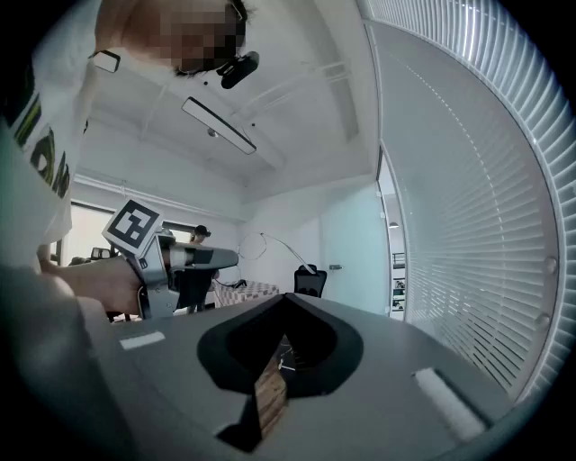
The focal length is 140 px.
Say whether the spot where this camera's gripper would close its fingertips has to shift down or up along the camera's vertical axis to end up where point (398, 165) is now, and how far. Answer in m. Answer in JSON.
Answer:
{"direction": "up", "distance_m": 0.577}

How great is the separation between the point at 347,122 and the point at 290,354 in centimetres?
323.7

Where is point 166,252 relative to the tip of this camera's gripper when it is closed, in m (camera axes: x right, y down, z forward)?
(-0.148, -0.021, 0.031)

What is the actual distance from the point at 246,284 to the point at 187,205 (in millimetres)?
1902

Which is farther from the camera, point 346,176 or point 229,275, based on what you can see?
point 229,275

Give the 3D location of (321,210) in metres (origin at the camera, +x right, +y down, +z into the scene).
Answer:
(0.633, -0.325, 2.514)

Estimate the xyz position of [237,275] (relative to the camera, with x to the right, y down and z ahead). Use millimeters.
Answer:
(-1217, 1136, 3027)

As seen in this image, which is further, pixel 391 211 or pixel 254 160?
pixel 254 160

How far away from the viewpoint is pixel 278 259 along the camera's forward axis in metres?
2.707

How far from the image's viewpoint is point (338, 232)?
2276mm

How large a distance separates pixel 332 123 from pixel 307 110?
0.556 m

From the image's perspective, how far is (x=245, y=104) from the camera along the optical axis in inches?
66.42

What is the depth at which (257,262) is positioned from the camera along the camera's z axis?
292.6cm

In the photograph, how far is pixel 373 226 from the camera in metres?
2.006

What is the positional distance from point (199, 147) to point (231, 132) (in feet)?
4.256

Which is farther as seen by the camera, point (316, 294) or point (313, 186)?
point (313, 186)

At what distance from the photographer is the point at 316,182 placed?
8.787 ft

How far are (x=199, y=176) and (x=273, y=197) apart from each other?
172.6 cm

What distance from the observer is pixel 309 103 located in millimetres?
1773

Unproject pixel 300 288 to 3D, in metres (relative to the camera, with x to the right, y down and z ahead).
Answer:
(0.189, 0.977, 2.054)

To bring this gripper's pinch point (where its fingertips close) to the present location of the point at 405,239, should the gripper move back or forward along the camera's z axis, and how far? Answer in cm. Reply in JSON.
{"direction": "forward", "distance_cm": 86.8}

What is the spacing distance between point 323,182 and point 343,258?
152.0 cm

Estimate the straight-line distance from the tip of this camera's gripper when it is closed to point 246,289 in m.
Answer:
1.956

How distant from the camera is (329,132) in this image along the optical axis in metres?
2.330

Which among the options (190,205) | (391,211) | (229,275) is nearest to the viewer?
(391,211)

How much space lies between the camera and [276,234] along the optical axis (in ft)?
9.381

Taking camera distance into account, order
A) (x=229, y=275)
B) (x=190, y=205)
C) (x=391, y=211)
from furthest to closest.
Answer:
(x=229, y=275), (x=190, y=205), (x=391, y=211)
